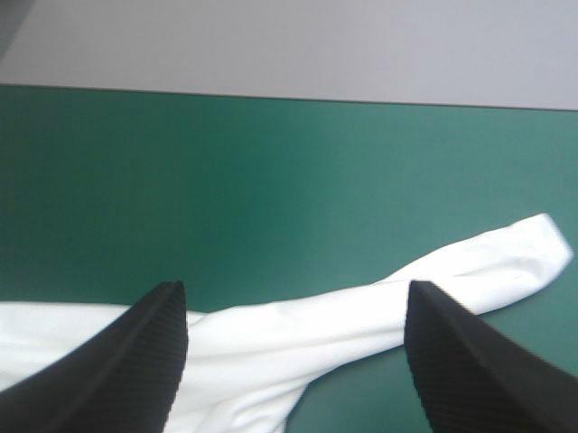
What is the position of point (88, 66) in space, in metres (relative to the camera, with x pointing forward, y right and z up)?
(0.578, -0.257, 0.166)

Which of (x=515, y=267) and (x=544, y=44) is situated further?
(x=544, y=44)

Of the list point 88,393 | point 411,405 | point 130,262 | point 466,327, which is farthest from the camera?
point 130,262

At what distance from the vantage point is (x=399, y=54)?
1.609ft

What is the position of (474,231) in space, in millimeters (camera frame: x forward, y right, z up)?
(385, 160, -31)

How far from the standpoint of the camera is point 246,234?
426mm

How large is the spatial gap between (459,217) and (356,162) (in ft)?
0.354

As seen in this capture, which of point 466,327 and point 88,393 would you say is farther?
point 466,327

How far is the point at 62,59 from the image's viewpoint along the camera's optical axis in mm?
594

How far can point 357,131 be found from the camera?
45.6cm

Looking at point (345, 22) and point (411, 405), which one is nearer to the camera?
point (411, 405)

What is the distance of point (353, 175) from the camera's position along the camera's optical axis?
0.432 m

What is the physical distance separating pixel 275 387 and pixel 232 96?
1.024 ft

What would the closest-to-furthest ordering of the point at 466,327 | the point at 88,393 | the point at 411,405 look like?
the point at 88,393 → the point at 466,327 → the point at 411,405

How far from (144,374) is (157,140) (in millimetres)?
437

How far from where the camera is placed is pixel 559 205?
0.381m

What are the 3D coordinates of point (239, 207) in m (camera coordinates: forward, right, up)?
(0.440, -0.048, -0.012)

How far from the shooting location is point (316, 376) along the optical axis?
354 millimetres

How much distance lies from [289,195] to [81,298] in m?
0.222

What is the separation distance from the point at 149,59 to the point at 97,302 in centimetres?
30.5

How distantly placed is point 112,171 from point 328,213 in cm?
24.6

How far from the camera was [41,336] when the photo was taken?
398mm

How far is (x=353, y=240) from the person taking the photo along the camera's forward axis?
40.2cm
